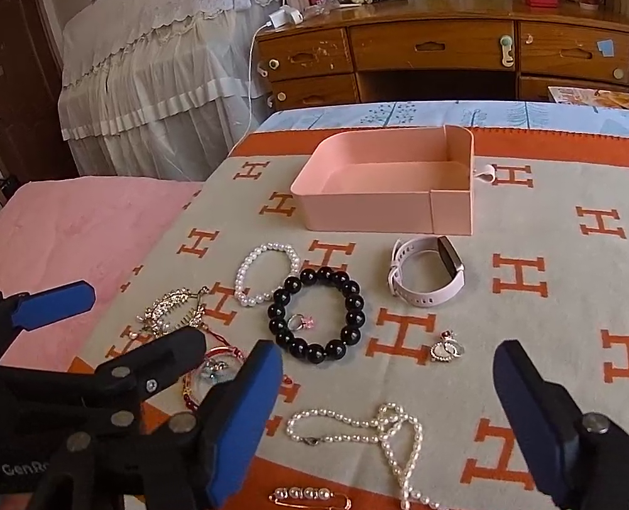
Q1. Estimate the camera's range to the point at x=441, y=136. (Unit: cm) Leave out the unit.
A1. 40.2

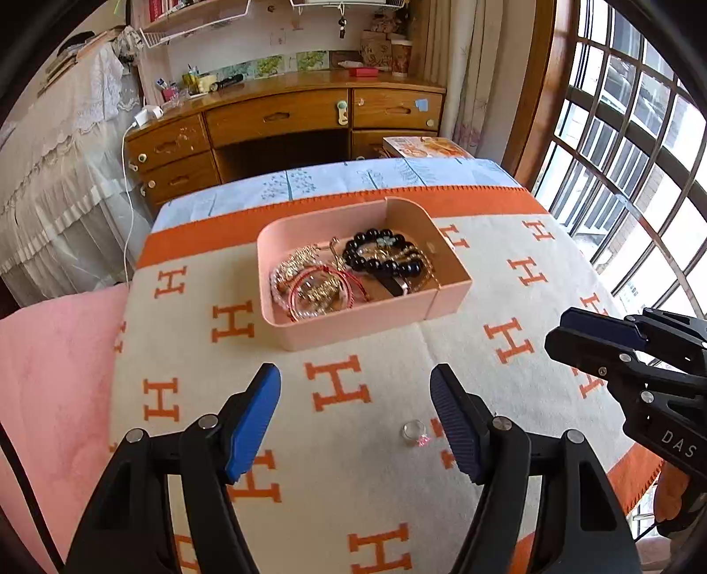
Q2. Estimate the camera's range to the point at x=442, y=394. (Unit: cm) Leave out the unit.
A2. 10.2

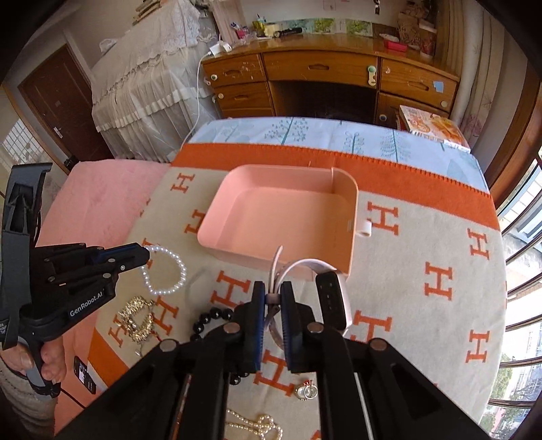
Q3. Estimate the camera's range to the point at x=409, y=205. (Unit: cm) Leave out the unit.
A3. 24.7

